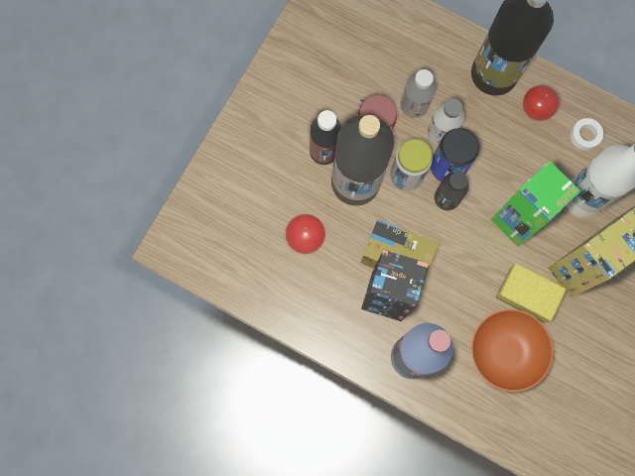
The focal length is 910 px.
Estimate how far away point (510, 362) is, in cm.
155.2
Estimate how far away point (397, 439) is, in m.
2.116
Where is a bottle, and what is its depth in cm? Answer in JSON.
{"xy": [361, 159], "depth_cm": 136.4}
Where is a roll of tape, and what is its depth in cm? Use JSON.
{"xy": [592, 127], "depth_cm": 163.3}
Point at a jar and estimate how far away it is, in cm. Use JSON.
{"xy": [411, 165], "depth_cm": 149.4}
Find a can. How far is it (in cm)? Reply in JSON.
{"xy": [454, 153], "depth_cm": 150.4}
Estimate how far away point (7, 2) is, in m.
2.319
